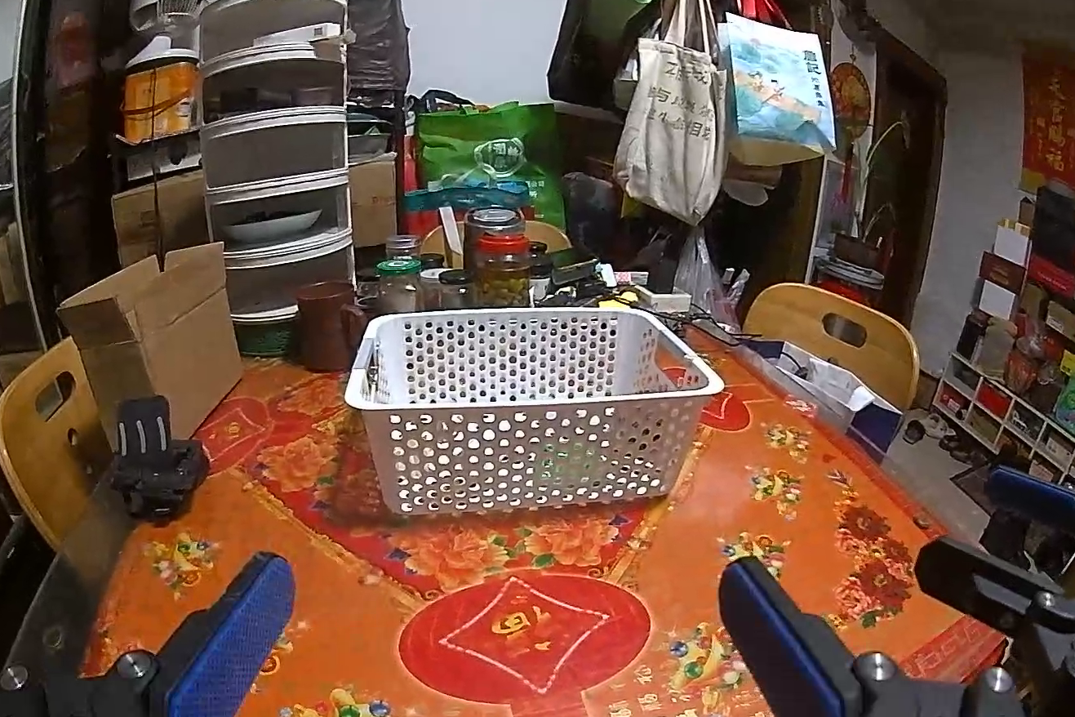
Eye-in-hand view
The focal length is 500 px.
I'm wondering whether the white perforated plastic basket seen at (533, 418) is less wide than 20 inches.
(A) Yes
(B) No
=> A
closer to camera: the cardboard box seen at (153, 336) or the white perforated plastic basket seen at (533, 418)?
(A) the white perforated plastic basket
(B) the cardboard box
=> A
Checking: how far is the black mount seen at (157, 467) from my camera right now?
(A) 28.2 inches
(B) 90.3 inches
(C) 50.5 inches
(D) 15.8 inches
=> D
